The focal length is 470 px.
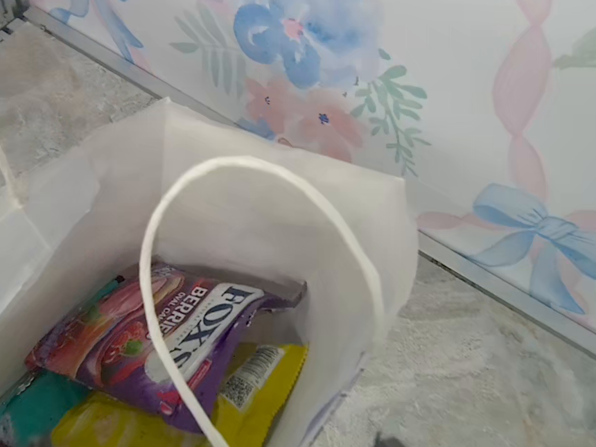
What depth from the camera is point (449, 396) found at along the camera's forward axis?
1.544ft

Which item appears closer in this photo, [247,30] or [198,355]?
[198,355]

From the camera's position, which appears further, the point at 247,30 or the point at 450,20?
the point at 247,30

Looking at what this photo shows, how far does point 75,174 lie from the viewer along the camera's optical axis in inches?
7.84

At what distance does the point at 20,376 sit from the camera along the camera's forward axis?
272 millimetres

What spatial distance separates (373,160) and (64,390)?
1.235ft

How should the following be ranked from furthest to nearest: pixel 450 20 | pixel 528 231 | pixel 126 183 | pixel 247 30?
pixel 528 231, pixel 247 30, pixel 450 20, pixel 126 183

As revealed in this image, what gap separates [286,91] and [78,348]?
34.2cm

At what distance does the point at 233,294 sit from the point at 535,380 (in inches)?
14.59

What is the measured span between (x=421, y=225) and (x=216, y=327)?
37.0 cm

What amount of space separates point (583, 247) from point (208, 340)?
405 mm

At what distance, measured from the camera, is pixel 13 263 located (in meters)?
0.187

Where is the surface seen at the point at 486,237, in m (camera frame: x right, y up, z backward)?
(0.192, -0.012, -0.540)

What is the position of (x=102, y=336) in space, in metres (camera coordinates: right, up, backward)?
(-0.115, -0.062, -0.259)

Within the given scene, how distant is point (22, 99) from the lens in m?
0.490

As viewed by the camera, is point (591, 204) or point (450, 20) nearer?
point (450, 20)

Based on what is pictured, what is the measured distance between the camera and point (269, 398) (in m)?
0.244

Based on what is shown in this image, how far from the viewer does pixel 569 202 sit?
1.540 feet

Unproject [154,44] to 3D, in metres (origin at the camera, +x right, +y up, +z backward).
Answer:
(-0.179, 0.205, -0.539)

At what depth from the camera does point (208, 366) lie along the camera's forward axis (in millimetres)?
233

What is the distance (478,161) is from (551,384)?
0.212m

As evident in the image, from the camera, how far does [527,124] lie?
43.0 centimetres

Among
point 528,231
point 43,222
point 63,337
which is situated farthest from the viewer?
point 528,231
